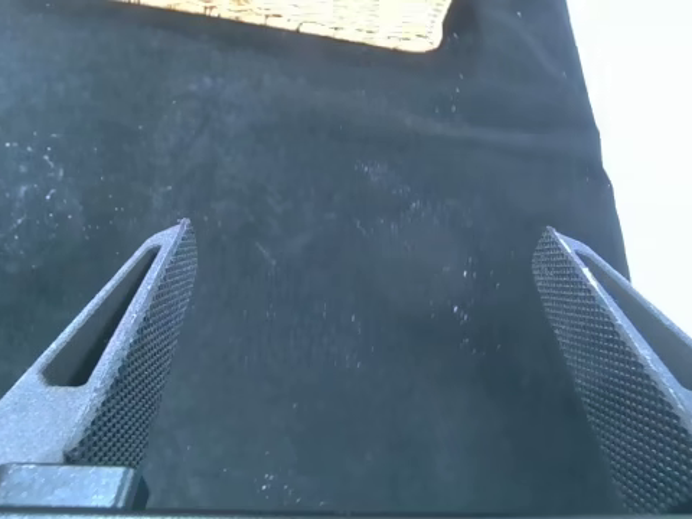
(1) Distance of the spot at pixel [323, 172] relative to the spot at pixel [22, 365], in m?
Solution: ~0.234 meters
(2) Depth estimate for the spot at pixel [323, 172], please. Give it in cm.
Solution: ~35.7 centimeters
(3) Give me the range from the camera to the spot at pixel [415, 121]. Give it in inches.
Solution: ~15.4 inches
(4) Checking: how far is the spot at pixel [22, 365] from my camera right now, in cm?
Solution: ~26.4 centimeters
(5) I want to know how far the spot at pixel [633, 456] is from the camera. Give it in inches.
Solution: ~3.5 inches
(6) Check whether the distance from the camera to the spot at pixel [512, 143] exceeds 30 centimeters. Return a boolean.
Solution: true
